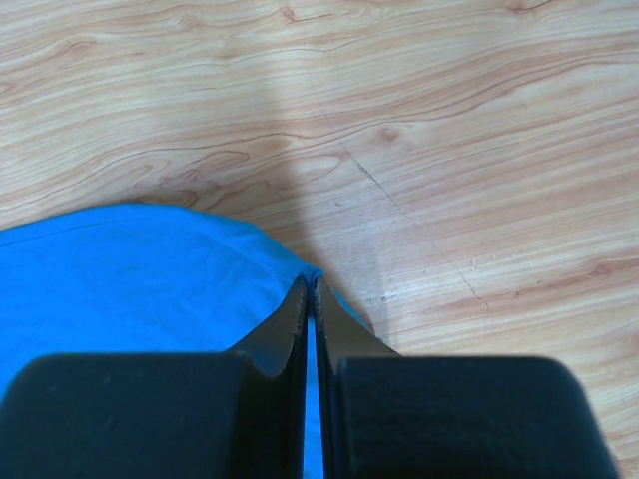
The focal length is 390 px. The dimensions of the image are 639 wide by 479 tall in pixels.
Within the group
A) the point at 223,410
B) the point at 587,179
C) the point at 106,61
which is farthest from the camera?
the point at 587,179

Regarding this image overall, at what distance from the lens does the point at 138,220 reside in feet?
0.71

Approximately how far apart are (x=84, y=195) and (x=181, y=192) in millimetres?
55

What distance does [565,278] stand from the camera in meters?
0.24

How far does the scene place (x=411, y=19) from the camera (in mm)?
207

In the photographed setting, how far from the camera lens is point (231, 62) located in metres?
0.21

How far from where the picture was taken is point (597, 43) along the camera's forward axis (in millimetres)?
214

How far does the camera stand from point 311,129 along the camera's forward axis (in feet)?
0.71

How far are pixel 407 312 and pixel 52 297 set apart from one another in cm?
21.2

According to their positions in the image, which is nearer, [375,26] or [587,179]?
[375,26]

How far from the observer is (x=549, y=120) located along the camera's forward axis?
22.1 centimetres

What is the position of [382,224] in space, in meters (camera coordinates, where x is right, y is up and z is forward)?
(0.040, 0.008, 0.228)

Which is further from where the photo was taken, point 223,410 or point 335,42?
point 335,42

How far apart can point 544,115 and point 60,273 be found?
0.965 feet

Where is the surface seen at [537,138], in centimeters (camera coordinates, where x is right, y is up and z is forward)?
(12.9, 5.8, 22.2)

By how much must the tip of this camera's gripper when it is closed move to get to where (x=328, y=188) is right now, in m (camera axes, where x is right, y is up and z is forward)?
(0.009, 0.049, 0.073)

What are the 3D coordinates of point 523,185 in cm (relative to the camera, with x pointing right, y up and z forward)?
(12.4, 3.1, 22.7)

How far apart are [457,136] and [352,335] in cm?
16.9

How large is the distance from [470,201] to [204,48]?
172 millimetres

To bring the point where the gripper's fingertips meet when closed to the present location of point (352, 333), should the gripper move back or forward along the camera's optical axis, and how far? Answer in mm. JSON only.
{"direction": "back", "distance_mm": 56}

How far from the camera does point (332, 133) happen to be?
21.7cm

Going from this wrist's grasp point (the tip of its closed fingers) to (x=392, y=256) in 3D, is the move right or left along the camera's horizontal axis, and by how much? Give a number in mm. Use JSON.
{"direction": "right", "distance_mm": 48}

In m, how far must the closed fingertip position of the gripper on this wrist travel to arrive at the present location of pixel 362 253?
0.09

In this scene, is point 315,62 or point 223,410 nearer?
point 223,410

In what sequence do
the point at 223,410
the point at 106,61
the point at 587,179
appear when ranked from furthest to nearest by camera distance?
the point at 587,179 → the point at 106,61 → the point at 223,410

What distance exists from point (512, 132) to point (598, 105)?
5.2cm

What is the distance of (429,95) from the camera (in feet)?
0.71
